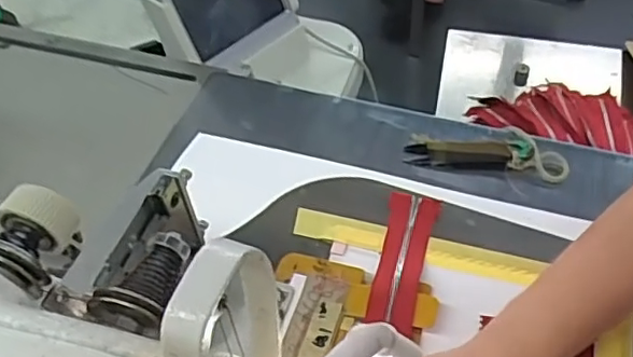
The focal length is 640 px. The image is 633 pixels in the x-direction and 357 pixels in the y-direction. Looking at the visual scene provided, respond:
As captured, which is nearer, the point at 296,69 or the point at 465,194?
the point at 465,194

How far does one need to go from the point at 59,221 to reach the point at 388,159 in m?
0.359

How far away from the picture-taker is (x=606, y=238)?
38.4 centimetres

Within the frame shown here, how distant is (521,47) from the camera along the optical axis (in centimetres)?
104.2

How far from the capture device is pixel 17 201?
19.6cm

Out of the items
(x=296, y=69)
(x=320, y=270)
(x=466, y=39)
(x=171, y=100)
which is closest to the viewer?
(x=320, y=270)

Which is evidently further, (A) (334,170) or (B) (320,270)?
(A) (334,170)

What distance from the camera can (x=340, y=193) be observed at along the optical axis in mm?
515

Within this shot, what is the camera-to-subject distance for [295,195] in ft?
1.697

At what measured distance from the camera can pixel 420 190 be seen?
0.506 m

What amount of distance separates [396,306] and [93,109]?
33.4 centimetres

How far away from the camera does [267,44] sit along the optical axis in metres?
0.781

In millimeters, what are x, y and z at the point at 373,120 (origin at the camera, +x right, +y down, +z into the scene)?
(50, -50, 564)

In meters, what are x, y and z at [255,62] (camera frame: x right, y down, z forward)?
(-0.067, -0.133, 0.774)

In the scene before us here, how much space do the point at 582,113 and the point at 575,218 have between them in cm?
40.0

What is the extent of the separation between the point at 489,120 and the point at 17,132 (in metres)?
0.550

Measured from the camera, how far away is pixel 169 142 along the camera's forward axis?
56.4cm

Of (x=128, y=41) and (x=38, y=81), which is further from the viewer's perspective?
(x=128, y=41)

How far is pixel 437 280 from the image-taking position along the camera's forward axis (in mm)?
449

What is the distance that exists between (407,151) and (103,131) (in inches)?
10.10

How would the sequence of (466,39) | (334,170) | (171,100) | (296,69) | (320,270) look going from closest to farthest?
(320,270)
(334,170)
(171,100)
(296,69)
(466,39)

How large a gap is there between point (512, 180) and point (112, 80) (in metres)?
0.375

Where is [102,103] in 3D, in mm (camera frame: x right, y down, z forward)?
(-185, -65, 611)
